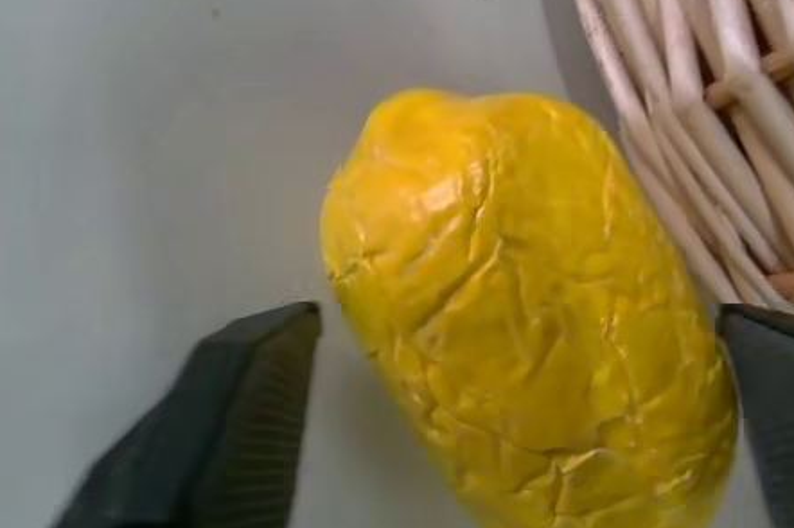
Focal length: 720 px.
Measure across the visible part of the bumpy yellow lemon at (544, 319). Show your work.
Physical size ≈ 4.1 cm
Edges: (403, 405), (670, 245)
Size in pixels = √((670 − 403)² + (405 − 245)²) = 311 px
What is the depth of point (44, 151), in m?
0.096
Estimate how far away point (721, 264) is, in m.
0.126
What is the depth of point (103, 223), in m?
0.097
